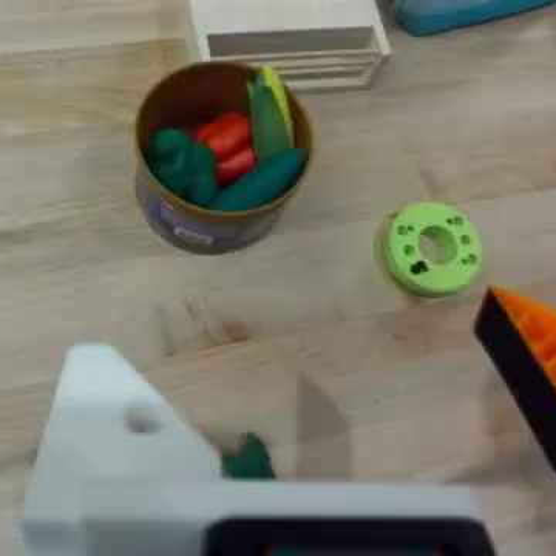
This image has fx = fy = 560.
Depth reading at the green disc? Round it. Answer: 53cm.
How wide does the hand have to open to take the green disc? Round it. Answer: 9cm.
